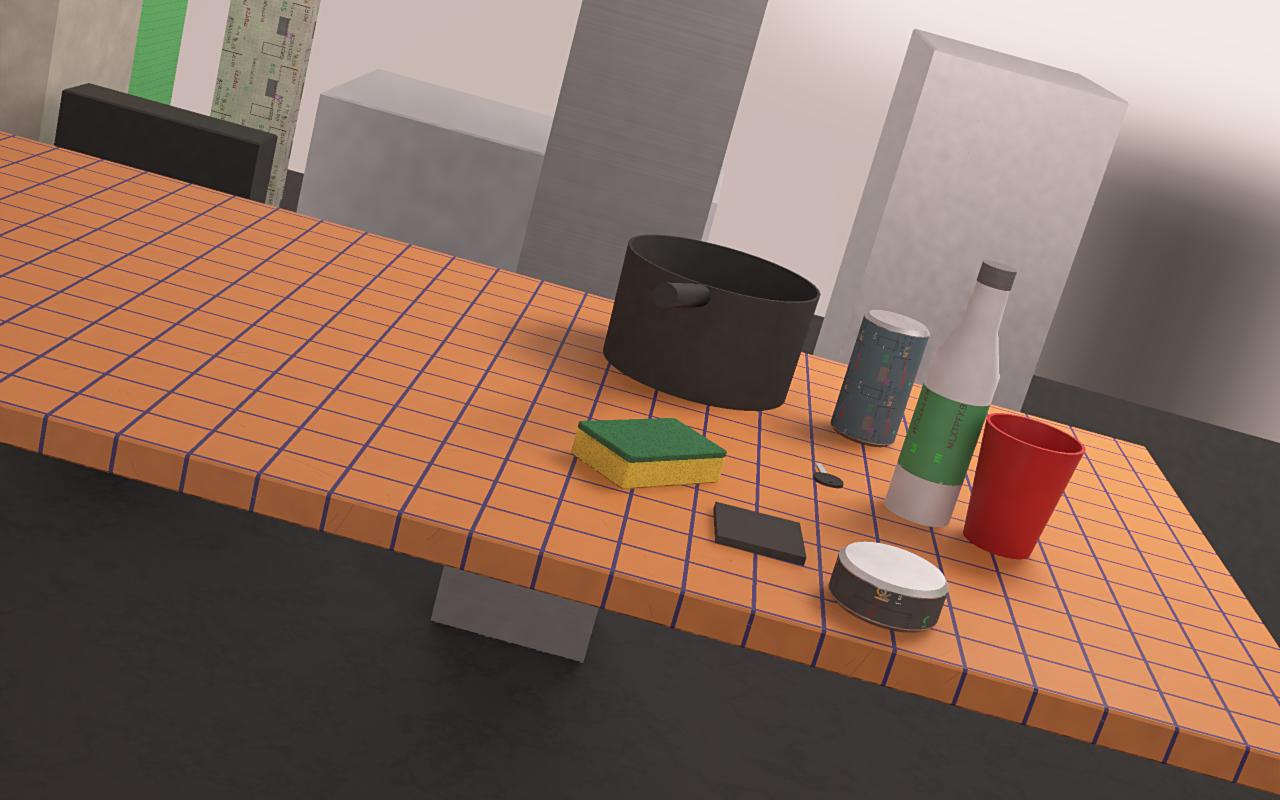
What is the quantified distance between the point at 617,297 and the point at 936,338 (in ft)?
5.944

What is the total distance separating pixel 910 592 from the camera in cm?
117.9

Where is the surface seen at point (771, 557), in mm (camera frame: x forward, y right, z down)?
(1262, 101, 122)

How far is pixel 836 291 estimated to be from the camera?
148.27 inches

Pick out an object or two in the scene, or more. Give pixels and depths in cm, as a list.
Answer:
- cup (1018, 483): 137.1 cm
- tile (758, 533): 128.3 cm

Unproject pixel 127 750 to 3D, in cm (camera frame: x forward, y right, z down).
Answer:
(235.7, -73.8, 50.5)

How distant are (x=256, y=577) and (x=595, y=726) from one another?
68.5 cm

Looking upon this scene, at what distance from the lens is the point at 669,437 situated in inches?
54.06

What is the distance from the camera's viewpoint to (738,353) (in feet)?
5.150

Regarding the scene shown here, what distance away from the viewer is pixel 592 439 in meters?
1.341

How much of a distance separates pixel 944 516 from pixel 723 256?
43.7 centimetres

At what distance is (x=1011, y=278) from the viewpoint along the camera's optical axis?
4.502ft

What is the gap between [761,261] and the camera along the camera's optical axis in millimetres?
1726

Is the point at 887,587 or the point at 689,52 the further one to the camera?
the point at 689,52

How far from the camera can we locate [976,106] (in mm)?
3193

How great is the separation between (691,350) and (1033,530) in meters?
0.371

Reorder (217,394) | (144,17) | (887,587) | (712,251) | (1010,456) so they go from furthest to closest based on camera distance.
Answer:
(144,17)
(712,251)
(1010,456)
(217,394)
(887,587)

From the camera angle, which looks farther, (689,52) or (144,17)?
(144,17)
